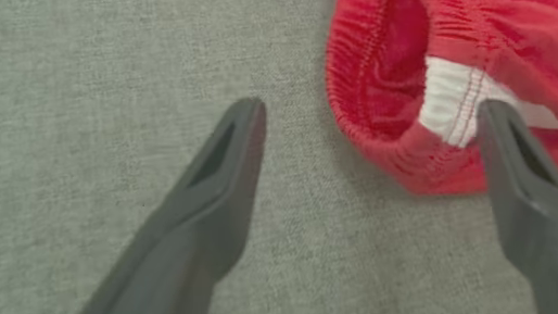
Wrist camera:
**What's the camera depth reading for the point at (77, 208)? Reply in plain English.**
That's 153 mm.

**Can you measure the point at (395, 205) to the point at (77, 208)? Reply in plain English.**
My estimate is 89 mm.

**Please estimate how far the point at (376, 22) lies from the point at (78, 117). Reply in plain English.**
They're about 97 mm apart.

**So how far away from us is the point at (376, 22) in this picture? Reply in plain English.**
Roughly 167 mm from the viewpoint.

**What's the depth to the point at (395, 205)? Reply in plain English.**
Around 158 mm.

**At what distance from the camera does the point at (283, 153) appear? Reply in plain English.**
164 mm or so.

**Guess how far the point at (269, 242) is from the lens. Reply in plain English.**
I'd estimate 150 mm.

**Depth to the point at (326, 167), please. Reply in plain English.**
That's 163 mm.

